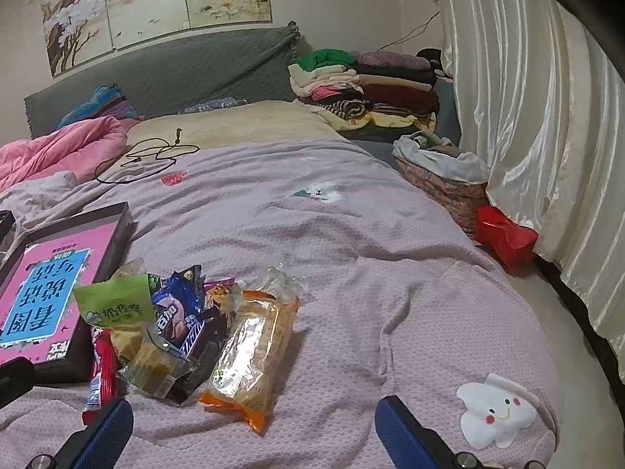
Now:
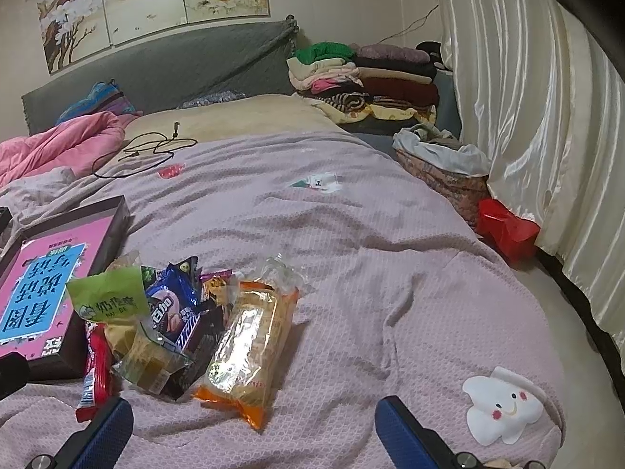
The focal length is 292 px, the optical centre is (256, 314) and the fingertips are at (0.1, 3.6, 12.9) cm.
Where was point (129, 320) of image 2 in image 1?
[135, 326]
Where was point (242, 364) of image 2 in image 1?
[245, 370]
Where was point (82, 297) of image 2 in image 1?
[89, 304]
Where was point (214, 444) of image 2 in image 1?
[217, 447]
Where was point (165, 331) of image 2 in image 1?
[170, 337]
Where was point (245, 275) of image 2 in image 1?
[247, 284]
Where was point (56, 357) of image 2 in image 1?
[62, 361]
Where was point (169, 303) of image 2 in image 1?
[174, 310]
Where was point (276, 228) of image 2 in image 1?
[277, 237]
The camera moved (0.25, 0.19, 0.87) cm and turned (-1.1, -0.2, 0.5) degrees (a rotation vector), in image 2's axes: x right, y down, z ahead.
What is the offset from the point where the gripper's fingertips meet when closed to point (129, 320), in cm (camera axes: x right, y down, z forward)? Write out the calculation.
Same point in image 1: (135, 326)
Lens distortion: small
Without the rotation = (135, 326) rotated by (1.1, 0.2, -0.5) degrees = (136, 321)
Parallax in x = 136 − 129 = 7 px, too small to triangulate
Depth by eye ≈ 21.8 cm
Right of the camera ≈ -10.1 cm
Down from the camera ≈ 0.5 cm
From the fingertips = (right, down, depth) − fingertips = (-10.1, 0.5, 21.8) − (0.1, 3.6, 12.9) = (-10.2, -3.1, 8.9) cm
Between the fingers? no
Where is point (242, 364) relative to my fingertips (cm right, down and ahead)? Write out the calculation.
Same point in image 1: (245, 370)
Lens distortion: small
Without the rotation = (245, 370) rotated by (1.1, 0.2, -0.5) degrees = (247, 364)
Parallax in x = 247 − 242 = 5 px, too small to triangulate
Depth by eye ≈ 18.9 cm
Right of the camera = (x − centre x) × depth / focal length = (242 − 256) × 18.9 / 292 = -0.9 cm
Down from the camera = (y − centre y) × depth / focal length = (364 − 314) × 18.9 / 292 = 3.2 cm
From the fingertips = (right, down, depth) − fingertips = (-0.9, 3.2, 18.9) − (0.1, 3.6, 12.9) = (-1.0, -0.4, 6.0) cm
Between the fingers? no
